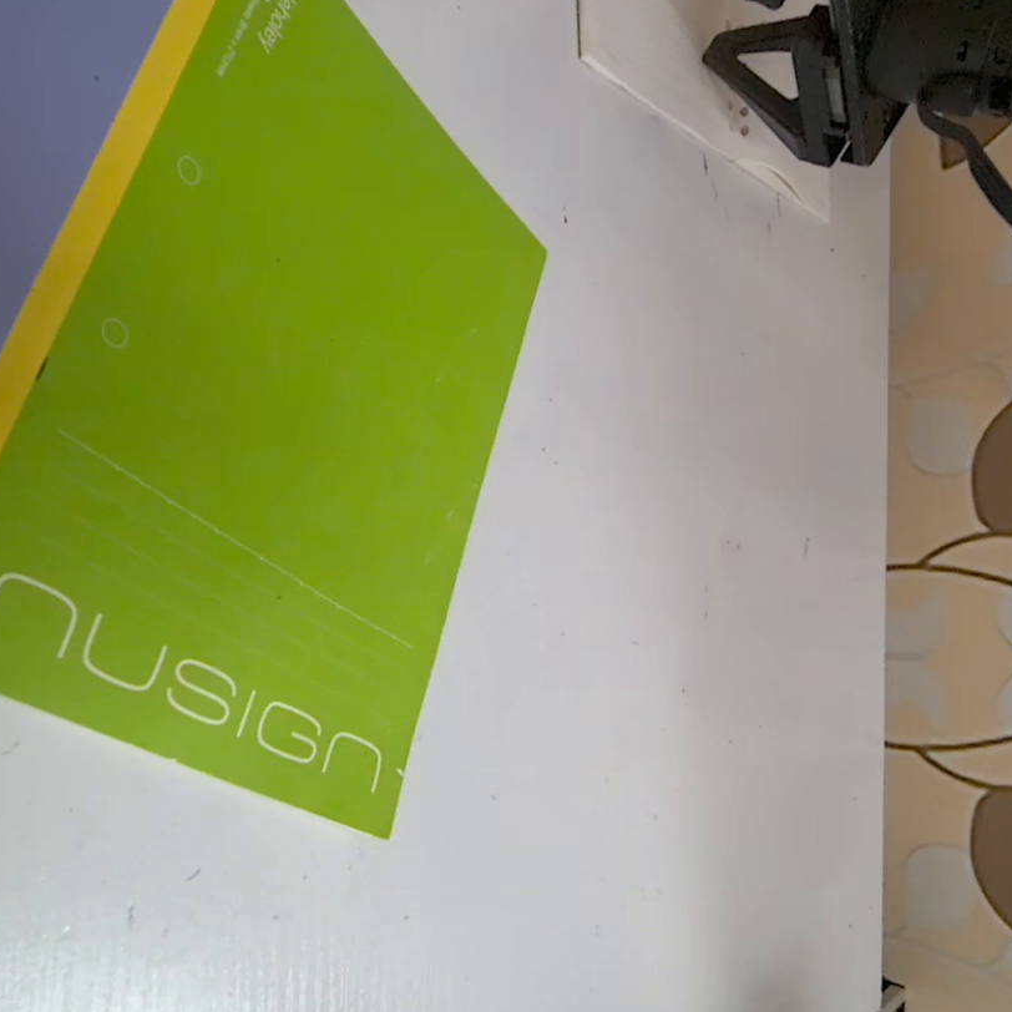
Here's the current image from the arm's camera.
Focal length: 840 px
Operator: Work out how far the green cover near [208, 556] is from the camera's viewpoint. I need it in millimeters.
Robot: Estimated at 218mm.
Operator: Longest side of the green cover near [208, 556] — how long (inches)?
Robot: Somewhere around 8in.
